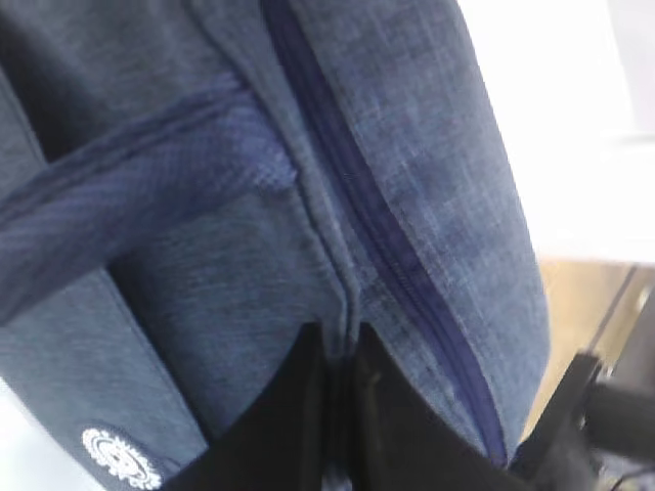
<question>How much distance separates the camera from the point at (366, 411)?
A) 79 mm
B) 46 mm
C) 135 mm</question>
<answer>A</answer>
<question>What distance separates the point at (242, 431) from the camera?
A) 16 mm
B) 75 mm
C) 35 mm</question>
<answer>B</answer>
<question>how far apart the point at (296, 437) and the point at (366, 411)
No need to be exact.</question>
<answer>13 mm.</answer>
